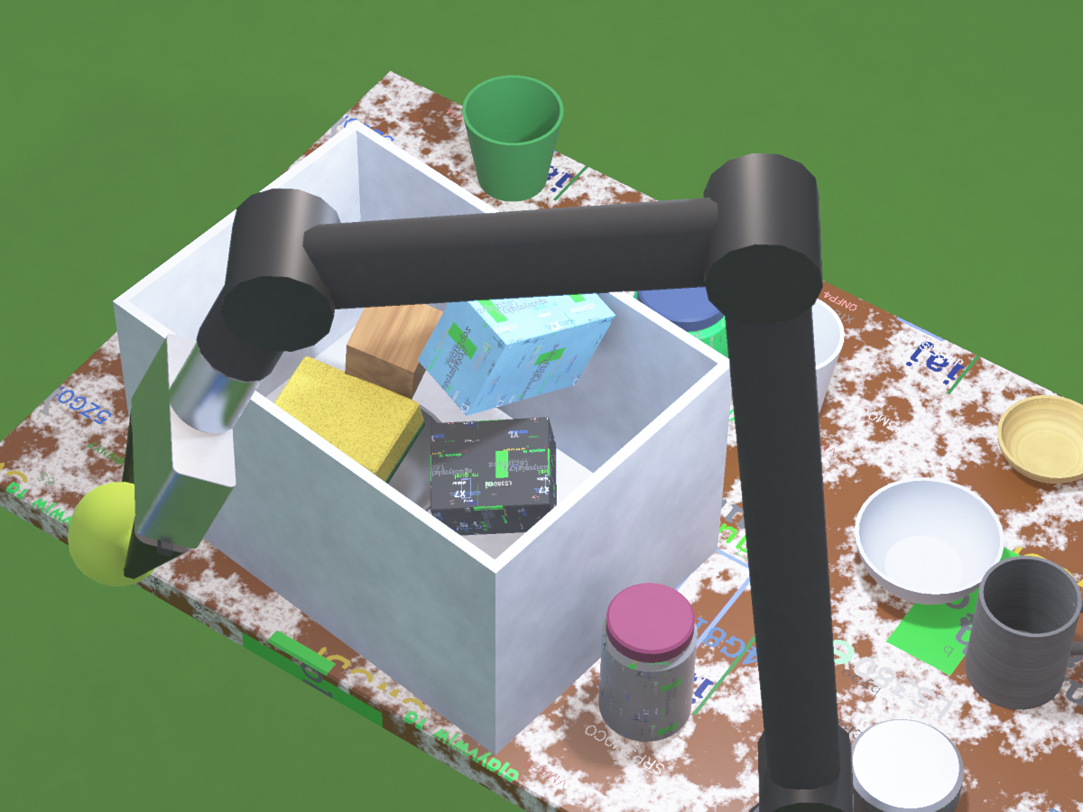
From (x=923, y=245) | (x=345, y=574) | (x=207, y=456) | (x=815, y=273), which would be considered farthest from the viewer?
(x=923, y=245)

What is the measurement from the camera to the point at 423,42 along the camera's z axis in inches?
150.92

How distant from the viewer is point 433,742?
229.8cm

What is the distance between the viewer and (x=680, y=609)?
7.314ft

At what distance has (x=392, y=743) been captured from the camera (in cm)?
314.3

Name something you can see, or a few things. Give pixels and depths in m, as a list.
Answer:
- box (513, 347): 2.214 m
- bowl (928, 539): 2.414 m

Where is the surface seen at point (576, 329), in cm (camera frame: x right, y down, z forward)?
(2.5, -5.6, 225.9)

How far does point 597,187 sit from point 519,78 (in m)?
0.117

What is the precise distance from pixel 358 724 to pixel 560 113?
0.817 metres

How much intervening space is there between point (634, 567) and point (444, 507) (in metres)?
0.152

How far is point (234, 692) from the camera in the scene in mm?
3183

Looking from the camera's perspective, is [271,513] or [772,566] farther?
[271,513]

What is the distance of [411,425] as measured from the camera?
94.16 inches

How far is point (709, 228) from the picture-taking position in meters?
1.717

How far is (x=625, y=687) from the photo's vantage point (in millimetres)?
2240

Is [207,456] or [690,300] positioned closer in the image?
[207,456]

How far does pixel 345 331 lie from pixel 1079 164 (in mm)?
1431

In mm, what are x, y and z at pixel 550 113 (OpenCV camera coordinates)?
(7, -251, 2644)
